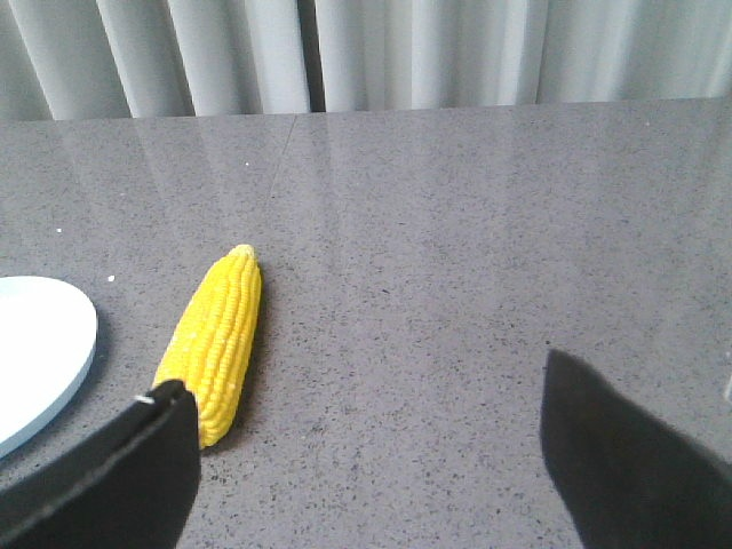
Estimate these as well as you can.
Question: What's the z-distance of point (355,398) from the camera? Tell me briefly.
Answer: Somewhere near 361 millimetres.

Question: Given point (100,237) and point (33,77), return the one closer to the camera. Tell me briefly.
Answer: Point (100,237) is closer to the camera.

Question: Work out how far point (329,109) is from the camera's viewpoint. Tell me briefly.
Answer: Around 738 millimetres.

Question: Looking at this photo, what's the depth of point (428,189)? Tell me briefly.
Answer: About 568 millimetres.

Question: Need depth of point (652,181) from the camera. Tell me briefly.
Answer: The camera is 555 millimetres from point (652,181).

